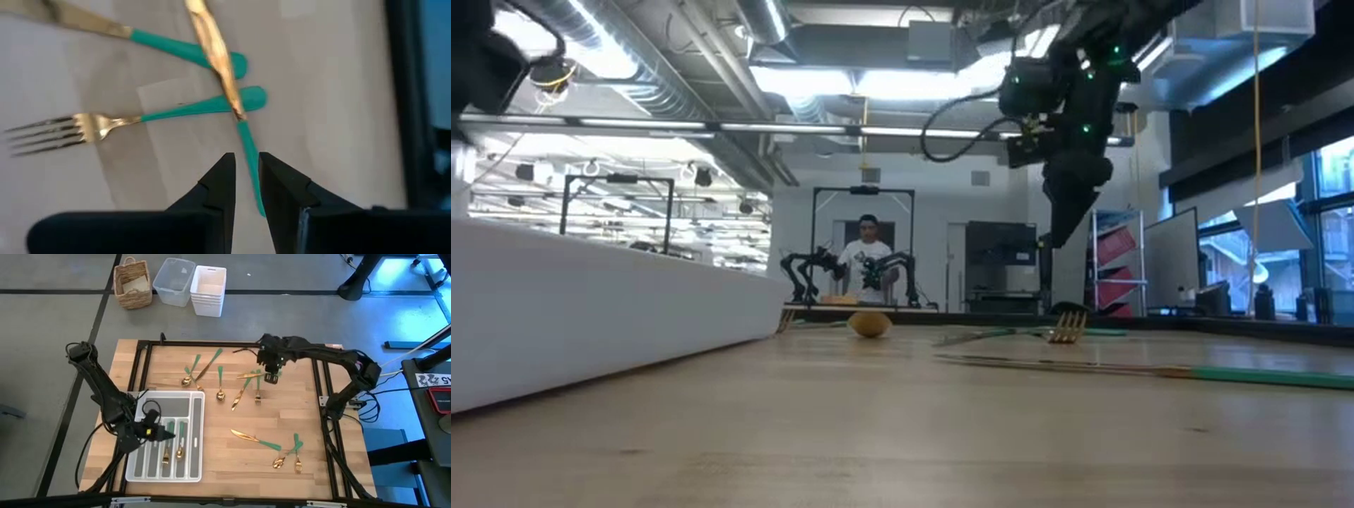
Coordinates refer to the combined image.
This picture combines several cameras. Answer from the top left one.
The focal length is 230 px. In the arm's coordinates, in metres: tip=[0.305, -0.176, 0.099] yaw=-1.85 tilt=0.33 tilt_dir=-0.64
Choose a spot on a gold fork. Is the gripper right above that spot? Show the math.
Gold fork: at (70, 128)
Where the gripper would land: (223, 140)
Gap right in the picture ≈ -0.129 m
Gap up in the picture ≈ 0.012 m
Picture right, in the arm's axes = (cos(yaw), sin(yaw)) = (cos(-1.85), sin(-1.85)) = (-0.276, -0.961)
Picture up, in the arm's axes = (-sin(yaw), cos(yaw)) = (0.961, -0.276)
Move = gap right × picture right + gap up × picture up = -0.129 × (-0.276, -0.961) + 0.012 × (0.961, -0.276) = (0.047, 0.121) m
Goal = tip + move = (0.305, -0.176) + (0.047, 0.121) = (0.352, -0.055) m
Length of the move = √(0.047² + 0.121²) = 0.130 m
Lined up (within 0.02 m)? 0.130 ≥ 0.02, so no
